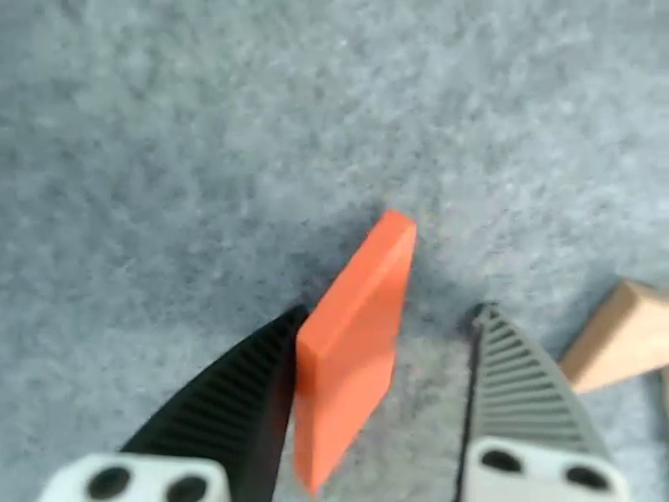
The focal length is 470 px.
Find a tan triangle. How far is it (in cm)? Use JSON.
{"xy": [618, 337], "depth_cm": 11.0}
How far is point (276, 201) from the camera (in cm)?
10.1
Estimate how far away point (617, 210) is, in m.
0.103
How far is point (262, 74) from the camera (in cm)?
9.0
